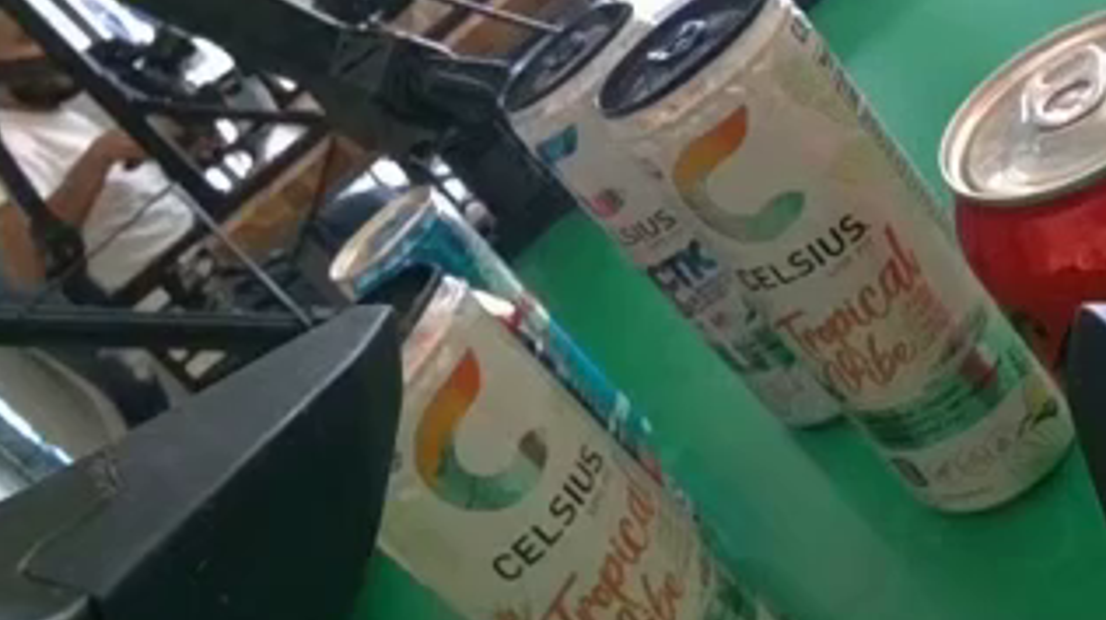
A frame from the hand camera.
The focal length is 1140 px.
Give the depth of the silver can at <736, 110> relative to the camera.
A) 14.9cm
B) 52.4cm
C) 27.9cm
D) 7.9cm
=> C)
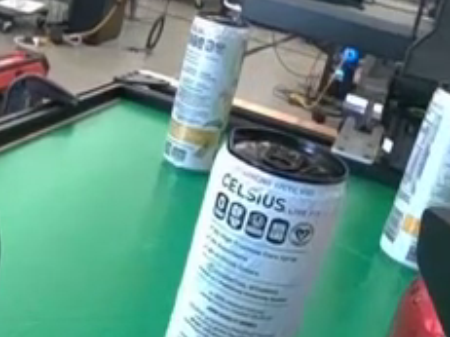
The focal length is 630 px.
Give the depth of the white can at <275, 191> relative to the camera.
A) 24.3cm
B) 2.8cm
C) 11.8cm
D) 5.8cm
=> A)
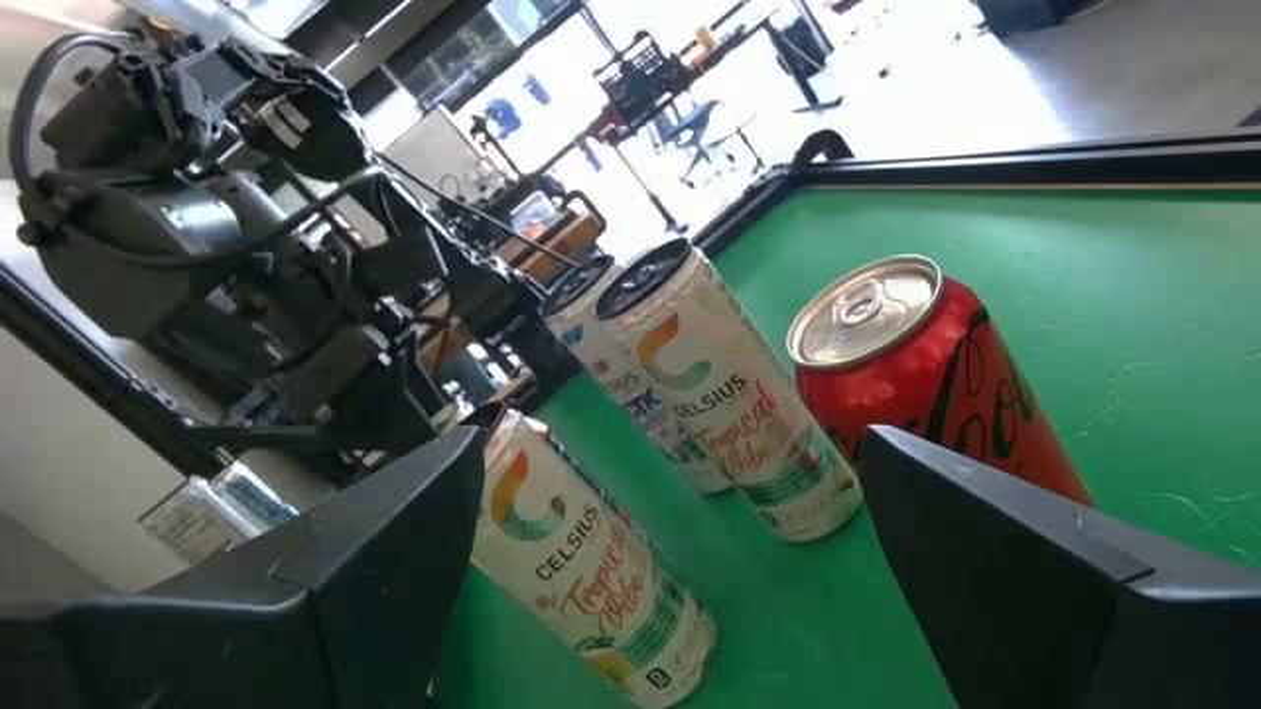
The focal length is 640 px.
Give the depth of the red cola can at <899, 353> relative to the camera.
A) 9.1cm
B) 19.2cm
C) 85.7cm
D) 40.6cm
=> B)
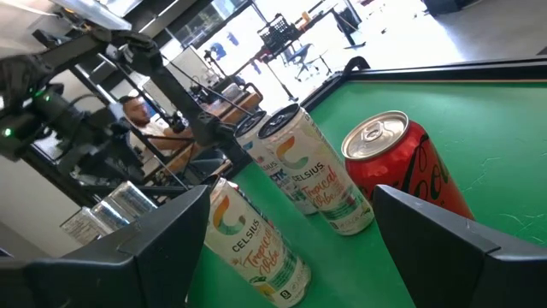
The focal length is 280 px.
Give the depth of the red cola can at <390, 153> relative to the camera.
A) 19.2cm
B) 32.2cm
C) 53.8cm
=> A)
